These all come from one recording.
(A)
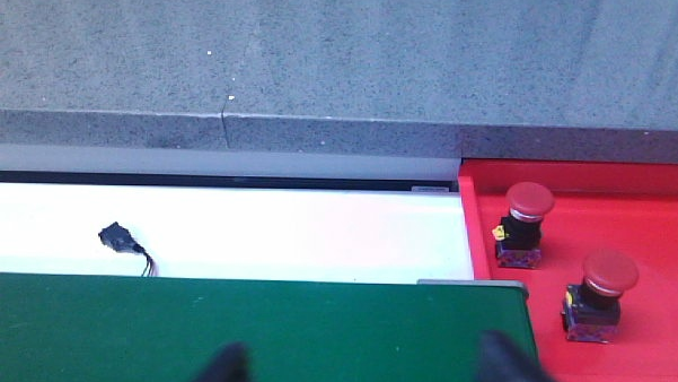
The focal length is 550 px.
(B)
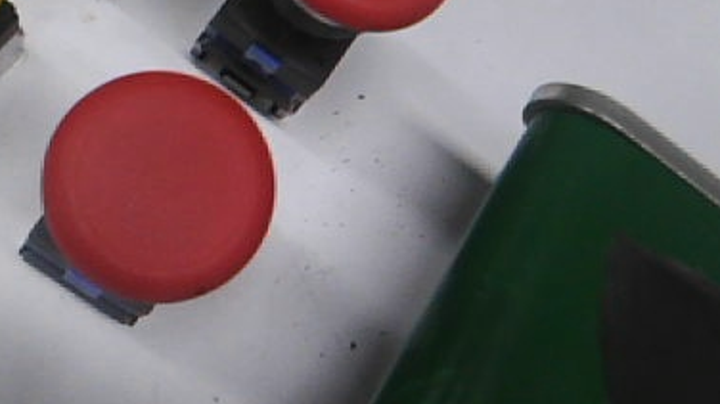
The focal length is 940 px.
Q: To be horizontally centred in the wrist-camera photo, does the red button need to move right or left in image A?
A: left
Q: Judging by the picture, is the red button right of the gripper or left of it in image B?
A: left
